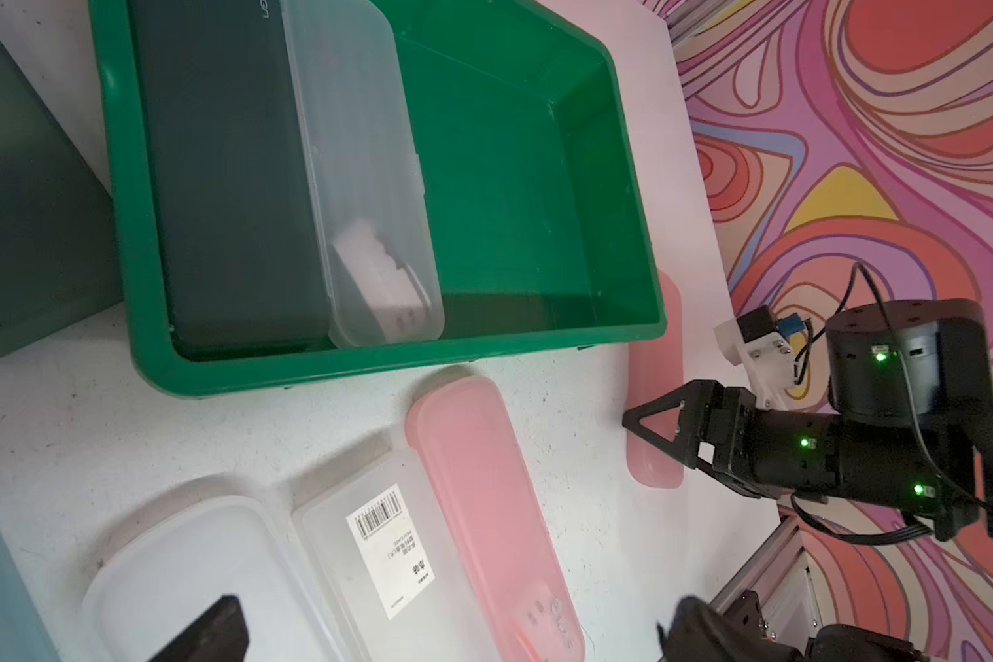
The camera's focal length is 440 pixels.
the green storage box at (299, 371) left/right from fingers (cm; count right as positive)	-6
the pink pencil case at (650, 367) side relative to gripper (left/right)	right
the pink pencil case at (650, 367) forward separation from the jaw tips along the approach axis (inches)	14
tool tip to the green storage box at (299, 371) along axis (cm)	10
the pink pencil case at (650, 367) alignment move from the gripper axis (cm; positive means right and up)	21, -12
